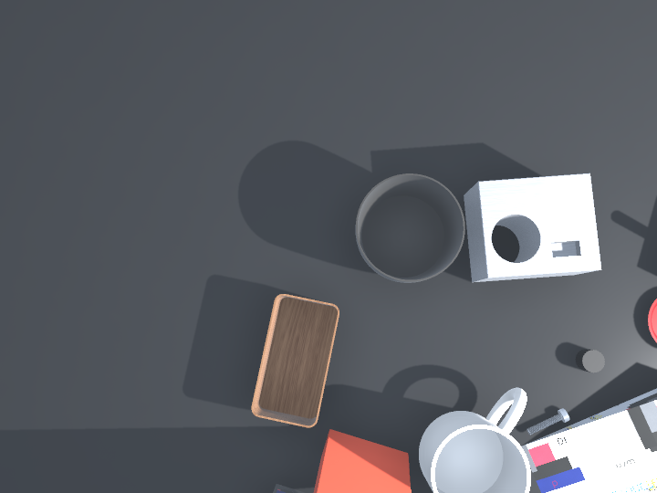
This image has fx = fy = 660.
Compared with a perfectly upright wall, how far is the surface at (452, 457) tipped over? about 90 deg
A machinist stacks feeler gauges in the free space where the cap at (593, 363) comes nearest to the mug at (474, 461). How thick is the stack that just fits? about 65 mm
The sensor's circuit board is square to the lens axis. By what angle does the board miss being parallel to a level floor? about 6 deg
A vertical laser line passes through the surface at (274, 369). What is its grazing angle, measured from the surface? about 90 deg
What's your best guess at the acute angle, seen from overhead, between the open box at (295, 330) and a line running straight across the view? about 78 deg
